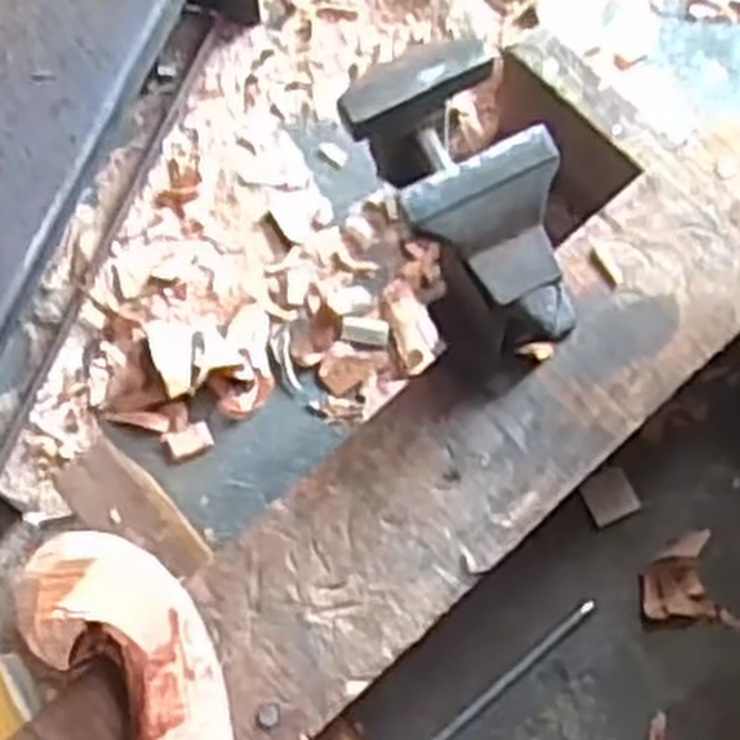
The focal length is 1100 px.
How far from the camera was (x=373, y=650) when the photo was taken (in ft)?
1.397

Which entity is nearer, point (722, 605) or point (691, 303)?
point (691, 303)

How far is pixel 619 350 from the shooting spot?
45.8cm

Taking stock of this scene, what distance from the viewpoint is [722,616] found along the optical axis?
527 millimetres

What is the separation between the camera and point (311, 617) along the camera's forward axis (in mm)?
429

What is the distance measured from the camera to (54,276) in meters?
0.588

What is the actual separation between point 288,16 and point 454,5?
9.6 cm

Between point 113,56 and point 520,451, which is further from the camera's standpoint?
point 520,451

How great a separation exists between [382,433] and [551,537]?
0.136 m

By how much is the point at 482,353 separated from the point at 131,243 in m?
0.226

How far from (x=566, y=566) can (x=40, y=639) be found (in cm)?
26.0

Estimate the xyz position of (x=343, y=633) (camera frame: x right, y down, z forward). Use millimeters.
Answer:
(-10, 103, 427)

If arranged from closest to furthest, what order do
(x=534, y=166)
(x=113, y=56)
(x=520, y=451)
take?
(x=113, y=56), (x=534, y=166), (x=520, y=451)

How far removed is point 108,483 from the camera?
1.560 ft

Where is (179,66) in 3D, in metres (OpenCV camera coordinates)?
(-0.107, -0.170, 0.621)

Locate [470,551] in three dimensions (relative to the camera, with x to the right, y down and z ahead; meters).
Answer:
(0.040, 0.072, 0.435)

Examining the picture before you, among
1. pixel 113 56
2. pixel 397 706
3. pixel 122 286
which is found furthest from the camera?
pixel 122 286

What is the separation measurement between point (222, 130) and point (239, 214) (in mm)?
53

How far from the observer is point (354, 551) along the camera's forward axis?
436 mm

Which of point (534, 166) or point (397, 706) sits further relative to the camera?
point (397, 706)

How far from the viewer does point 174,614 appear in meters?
0.406

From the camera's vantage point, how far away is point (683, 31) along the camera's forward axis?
629 mm

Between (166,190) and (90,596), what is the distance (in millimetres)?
265
